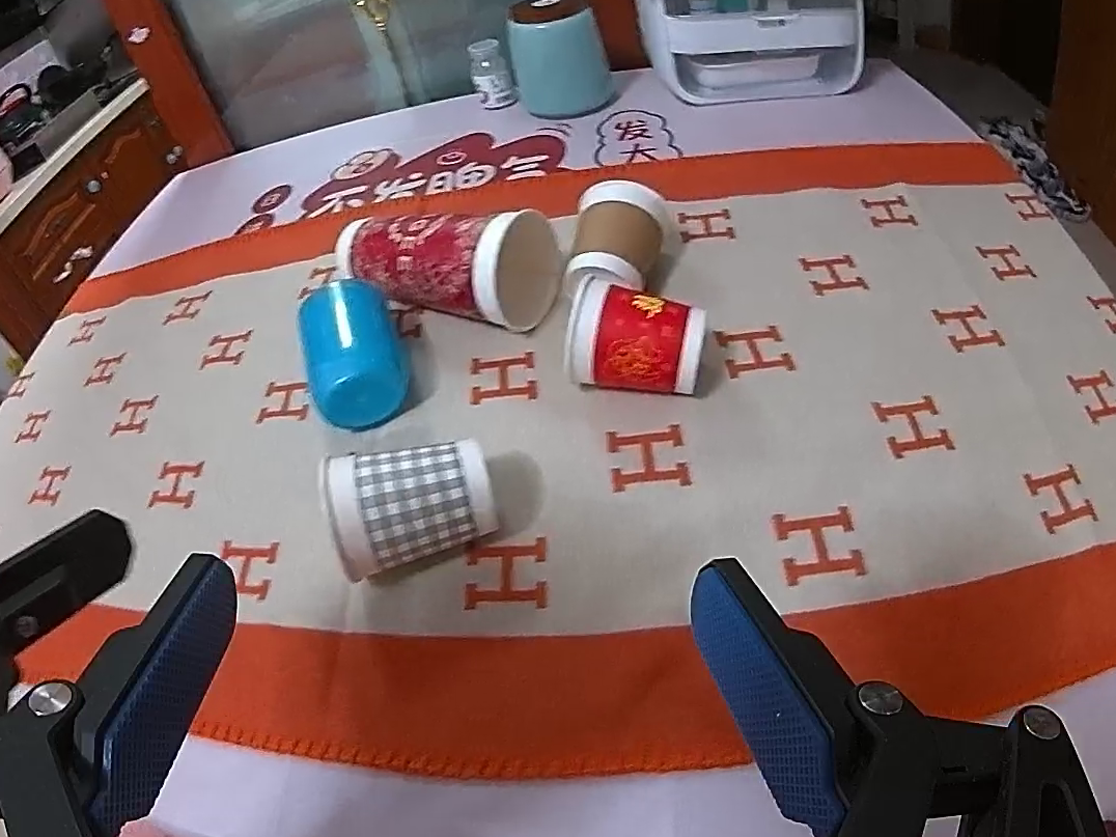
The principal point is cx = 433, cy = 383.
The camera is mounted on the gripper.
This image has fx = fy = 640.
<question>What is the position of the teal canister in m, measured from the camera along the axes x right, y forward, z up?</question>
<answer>(0.109, 0.645, 0.387)</answer>
